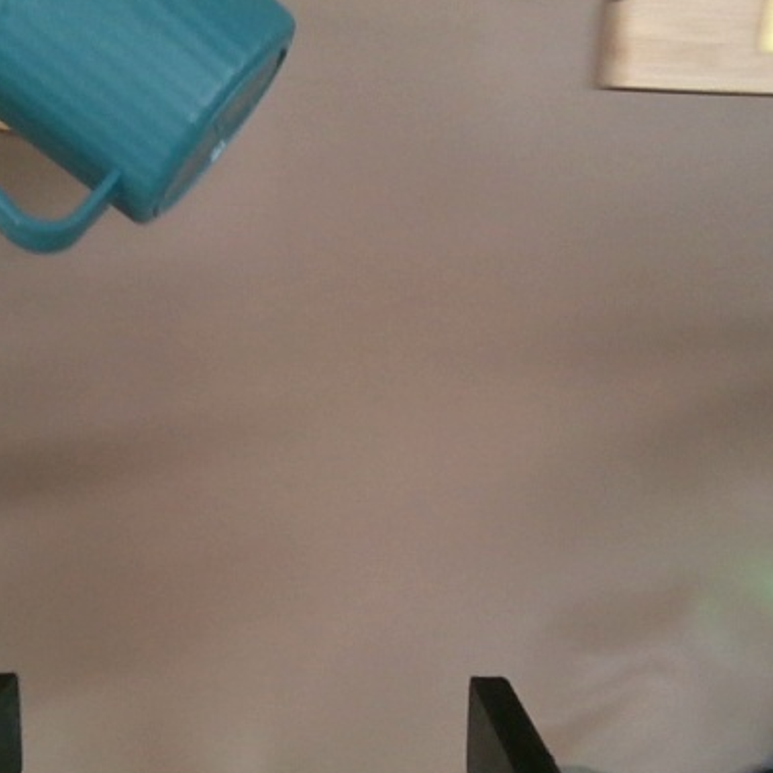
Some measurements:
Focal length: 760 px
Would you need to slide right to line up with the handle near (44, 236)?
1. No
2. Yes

1.

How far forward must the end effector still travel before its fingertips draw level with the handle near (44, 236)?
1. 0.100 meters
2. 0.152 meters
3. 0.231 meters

1.

